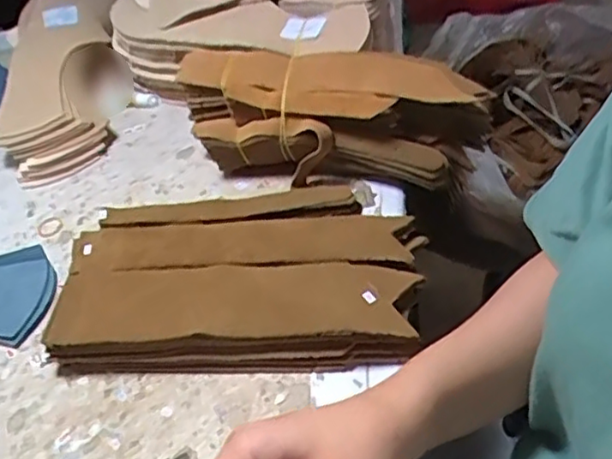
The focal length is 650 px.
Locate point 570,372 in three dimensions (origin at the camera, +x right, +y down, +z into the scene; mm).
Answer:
(112, 61, 278)

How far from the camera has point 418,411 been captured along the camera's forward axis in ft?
1.018

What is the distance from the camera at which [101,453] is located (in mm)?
407

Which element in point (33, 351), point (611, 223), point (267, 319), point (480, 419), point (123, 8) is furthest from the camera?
point (123, 8)

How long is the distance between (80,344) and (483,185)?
0.430 metres

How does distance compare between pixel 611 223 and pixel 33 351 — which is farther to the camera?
pixel 33 351

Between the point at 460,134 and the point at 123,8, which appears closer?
the point at 460,134

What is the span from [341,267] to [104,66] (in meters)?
0.379

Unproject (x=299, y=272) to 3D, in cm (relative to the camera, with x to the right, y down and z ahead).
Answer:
(-0.4, 2.9, 43.1)

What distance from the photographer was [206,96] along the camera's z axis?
52.6cm

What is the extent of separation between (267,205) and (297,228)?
0.109ft

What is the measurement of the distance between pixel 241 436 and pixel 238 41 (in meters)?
0.371

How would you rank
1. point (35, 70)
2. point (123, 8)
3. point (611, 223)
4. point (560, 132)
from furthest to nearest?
point (560, 132)
point (123, 8)
point (35, 70)
point (611, 223)

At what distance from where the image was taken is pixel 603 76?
2.733 ft

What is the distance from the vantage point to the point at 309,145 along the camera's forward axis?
1.638ft

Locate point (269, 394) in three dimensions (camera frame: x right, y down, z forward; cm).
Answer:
(-2.3, 10.5, 41.6)

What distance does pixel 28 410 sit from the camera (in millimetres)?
439

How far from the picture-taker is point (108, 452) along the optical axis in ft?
1.336

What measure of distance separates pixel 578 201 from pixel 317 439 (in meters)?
0.218

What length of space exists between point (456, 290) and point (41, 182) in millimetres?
475

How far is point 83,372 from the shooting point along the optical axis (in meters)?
0.447

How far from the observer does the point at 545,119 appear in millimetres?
879

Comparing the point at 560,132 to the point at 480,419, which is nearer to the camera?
the point at 480,419
